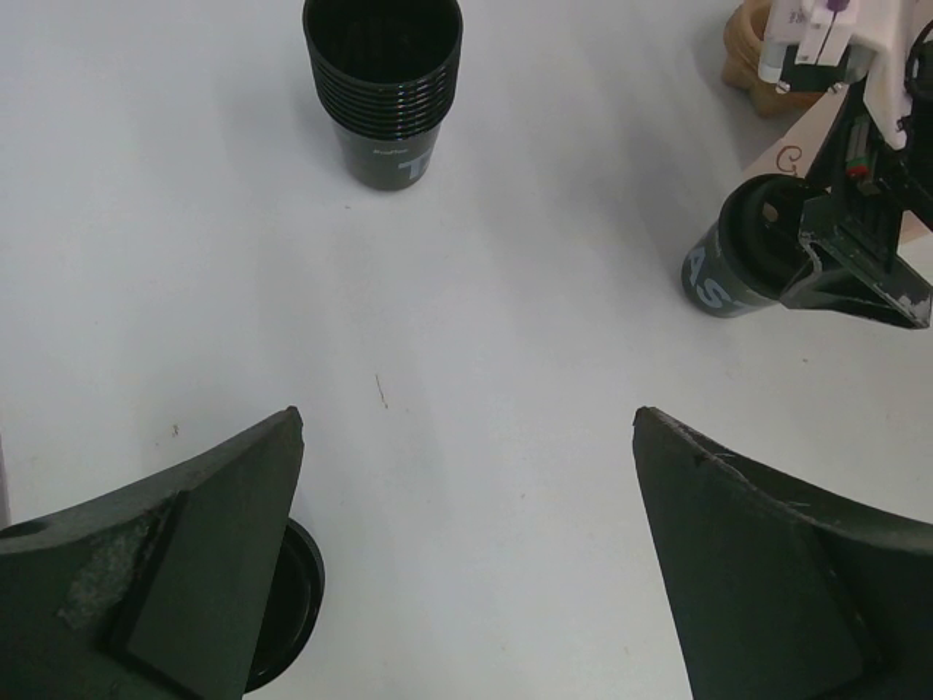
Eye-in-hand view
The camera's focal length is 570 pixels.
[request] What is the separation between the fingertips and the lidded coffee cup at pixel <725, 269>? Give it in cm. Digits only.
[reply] 30.0
